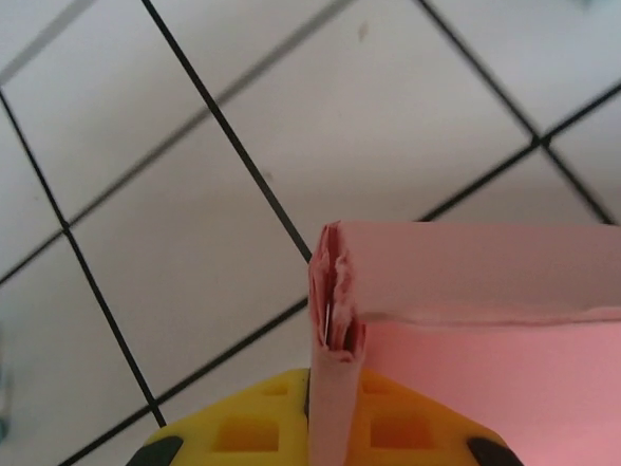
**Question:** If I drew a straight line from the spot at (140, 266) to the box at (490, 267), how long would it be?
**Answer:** Approximately 175 millimetres.

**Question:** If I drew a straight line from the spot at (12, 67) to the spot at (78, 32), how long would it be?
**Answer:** Approximately 47 millimetres.

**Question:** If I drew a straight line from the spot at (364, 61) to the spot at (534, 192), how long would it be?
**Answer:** Approximately 88 millimetres.

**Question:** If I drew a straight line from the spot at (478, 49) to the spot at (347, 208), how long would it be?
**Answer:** Approximately 82 millimetres.

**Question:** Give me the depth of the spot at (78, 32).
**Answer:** 225 millimetres.

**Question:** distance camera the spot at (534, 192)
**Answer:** It's 155 millimetres away.

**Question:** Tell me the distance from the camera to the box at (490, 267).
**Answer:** About 64 millimetres from the camera.

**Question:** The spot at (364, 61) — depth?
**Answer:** It's 178 millimetres away.

